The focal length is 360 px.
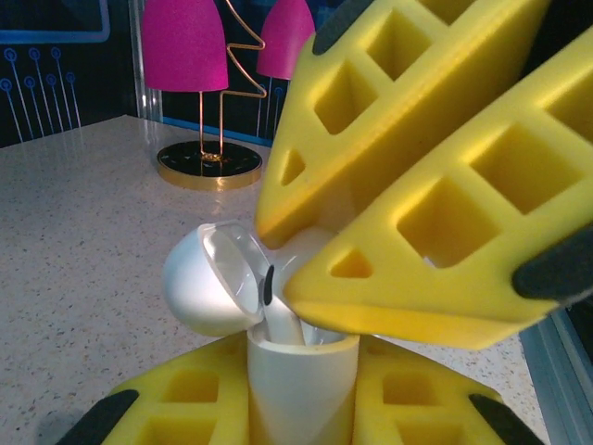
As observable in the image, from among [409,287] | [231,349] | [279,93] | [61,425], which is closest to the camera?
[409,287]

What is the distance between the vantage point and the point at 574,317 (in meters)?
0.339

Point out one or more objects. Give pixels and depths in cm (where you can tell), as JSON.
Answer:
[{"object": "thin gold wire stand", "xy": [208, 160]}, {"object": "charging case", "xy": [302, 386], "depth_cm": 5.9}]

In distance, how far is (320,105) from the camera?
67mm

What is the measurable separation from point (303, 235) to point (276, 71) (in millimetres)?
475

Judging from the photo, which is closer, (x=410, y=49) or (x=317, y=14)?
(x=410, y=49)

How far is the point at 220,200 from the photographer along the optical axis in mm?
469

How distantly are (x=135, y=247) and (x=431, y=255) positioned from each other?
0.350 m

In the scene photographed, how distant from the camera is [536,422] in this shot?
9.62 inches

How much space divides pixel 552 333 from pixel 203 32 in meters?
0.432

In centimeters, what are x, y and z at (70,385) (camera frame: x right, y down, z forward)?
(-14.4, 10.4, 22.8)

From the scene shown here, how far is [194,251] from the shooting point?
61 millimetres

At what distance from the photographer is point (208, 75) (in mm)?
350

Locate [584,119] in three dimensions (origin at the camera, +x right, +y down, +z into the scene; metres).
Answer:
(0.040, -0.014, 0.050)

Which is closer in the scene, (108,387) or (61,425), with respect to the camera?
(61,425)

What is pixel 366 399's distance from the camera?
0.060m

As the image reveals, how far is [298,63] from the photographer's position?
71 millimetres

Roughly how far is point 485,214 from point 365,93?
0.030 meters
